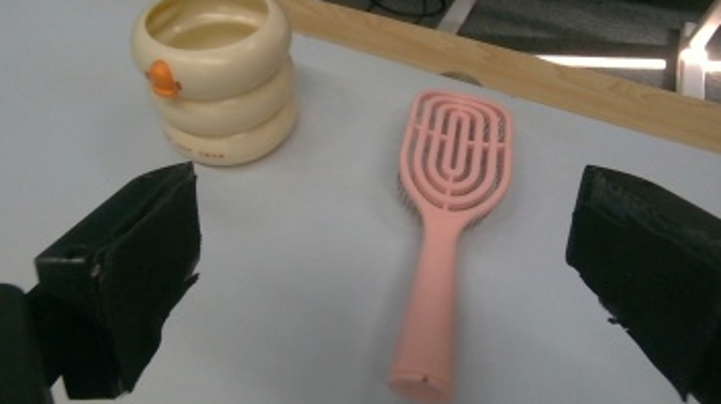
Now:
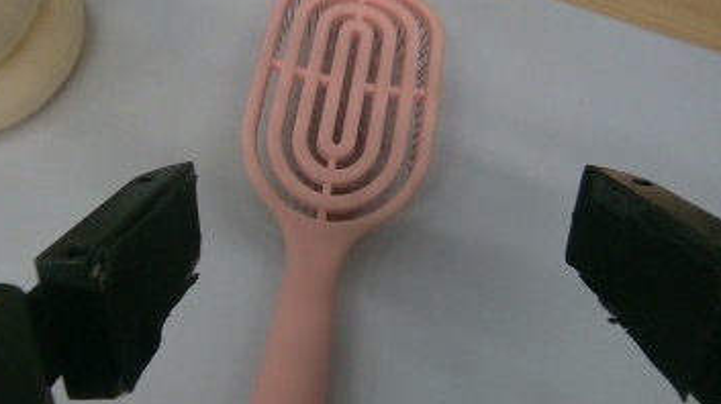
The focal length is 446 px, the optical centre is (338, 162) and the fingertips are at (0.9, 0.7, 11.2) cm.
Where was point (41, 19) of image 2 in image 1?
[283, 107]
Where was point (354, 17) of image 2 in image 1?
[457, 110]
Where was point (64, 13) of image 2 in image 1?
[291, 108]
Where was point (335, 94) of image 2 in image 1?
[451, 144]
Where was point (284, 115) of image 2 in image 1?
[423, 152]
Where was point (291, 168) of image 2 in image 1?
[427, 180]
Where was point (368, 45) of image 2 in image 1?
[467, 123]
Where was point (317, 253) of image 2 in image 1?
[444, 229]
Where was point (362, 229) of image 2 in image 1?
[468, 217]
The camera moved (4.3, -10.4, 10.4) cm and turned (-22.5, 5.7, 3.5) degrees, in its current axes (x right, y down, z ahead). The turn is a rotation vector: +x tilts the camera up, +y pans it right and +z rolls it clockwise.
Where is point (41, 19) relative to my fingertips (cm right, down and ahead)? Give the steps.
Same point in image 1: (283, 107)
Lens distortion: small
Corrected for the turn = (283, 107) rotated by (22.5, -5.7, -3.5) degrees = (216, -88)
Parallax in x = 216 - 41 = 175 px
Pixels from centre = 216 - 338 = -122 px
Depth = (focal length × move right - pixels from centre × move ahead) / parallax = (446 × 4.3 - (-122) × 10.4) / 175 = (1917.8 - (-1268.8)) / 175 = 3186.6 / 175 = 18.2 cm
Right of the camera = (x - centre x) × depth / focal length = (41 - 338) × 18.2 / 446 = -12.1 cm
Down from the camera = (y - centre y) × depth / focal length = (19 - 162) × 18.2 / 446 = -5.8 cm
Offset = (right, down, depth) - fingertips = (-12.1, -5.8, 18.2) - (0.9, 0.7, 11.2) = (-13.0, -6.5, 7.0) cm
Would the fingertips close on that exact spot? no
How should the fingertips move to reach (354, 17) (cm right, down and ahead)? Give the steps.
Same point in image 1: (457, 110)
Lens distortion: small
Corrected for the turn = (457, 110) rotated by (22.5, -5.7, -3.5) degrees = (413, -90)
Parallax in y = -90 - 17 = -107 px
Pixels from centre = -90 - 162 = -252 px
Depth = (focal length × move down - pixels from centre × move ahead) / parallax = (446 × (-10.4) - (-252) × 10.4) / (-107) = (-4638.4 - (-2620.8)) / (-107) = -2017.6 / (-107) = 18.9 cm
Right of the camera = (x - centre x) × depth / focal length = (354 - 338) × 18.9 / 446 = 0.7 cm
Down from the camera = (y - centre y) × depth / focal length = (17 - 162) × 18.9 / 446 = -6.1 cm
Offset = (right, down, depth) - fingertips = (0.7, -6.1, 18.9) - (0.9, 0.7, 11.2) = (-0.2, -6.8, 7.7) cm
Would the fingertips close on that exact spot? no
